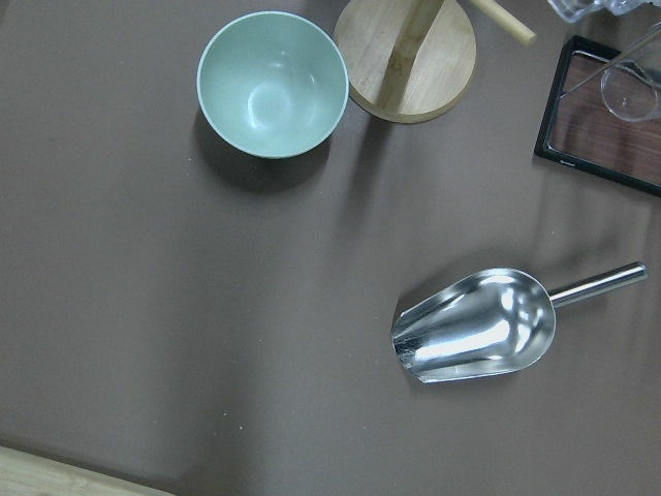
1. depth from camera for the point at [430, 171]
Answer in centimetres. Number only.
49.1
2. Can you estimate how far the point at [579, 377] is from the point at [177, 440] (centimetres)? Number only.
40.2
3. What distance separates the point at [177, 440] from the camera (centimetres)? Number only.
44.5
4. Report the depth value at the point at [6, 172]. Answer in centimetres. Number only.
45.3
